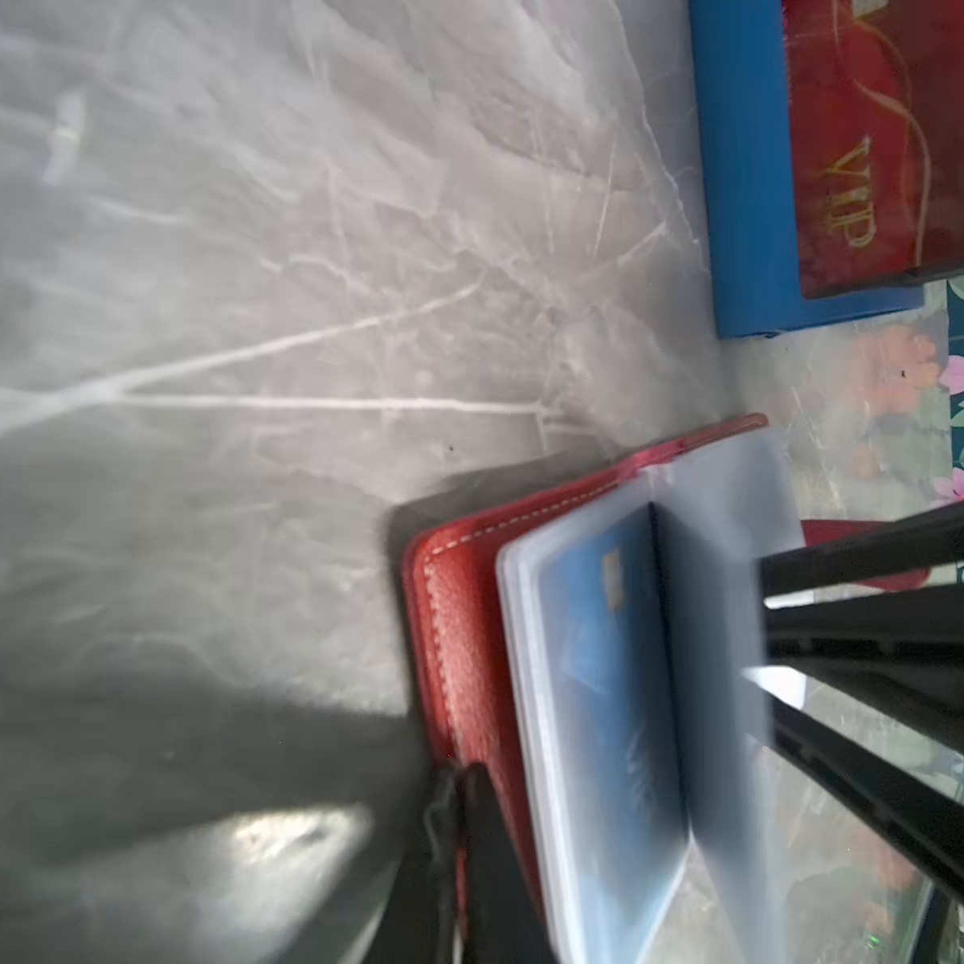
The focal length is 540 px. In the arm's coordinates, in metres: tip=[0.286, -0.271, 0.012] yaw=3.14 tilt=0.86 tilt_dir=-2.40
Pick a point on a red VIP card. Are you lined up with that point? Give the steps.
Red VIP card: at (890, 65)
Spot straight below the gripper: (460, 783)
Offset right in the image: about 0.121 m
Offset up in the image: about 0.163 m
Image right, in the arm's axes = (cos(yaw), sin(yaw)) = (cos(3.14), sin(3.14)) = (-1.000, 0.002)
Image up, in the arm's axes = (-sin(yaw), cos(yaw)) = (-0.002, -1.000)
Move = offset right * image right + offset up * image up = 0.121 * (-1.000, 0.002) + 0.163 * (-0.002, -1.000) = (-0.121, -0.163) m
Goal = tip + move = (0.286, -0.271) + (-0.121, -0.163) = (0.165, -0.434) m
Length of the move = sqrt((-0.121)^2 + (-0.163)^2) = 0.203 m
Lined up (within 0.02 m)? 0.203 >= 0.02, so no
